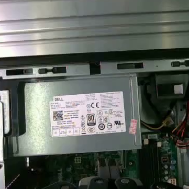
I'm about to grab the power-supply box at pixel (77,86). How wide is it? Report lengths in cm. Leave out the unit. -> 7.6
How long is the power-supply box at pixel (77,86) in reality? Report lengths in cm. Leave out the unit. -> 11.7
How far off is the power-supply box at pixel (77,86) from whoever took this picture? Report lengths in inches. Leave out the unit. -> 8.5
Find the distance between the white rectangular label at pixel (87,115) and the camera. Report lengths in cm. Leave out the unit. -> 21.6
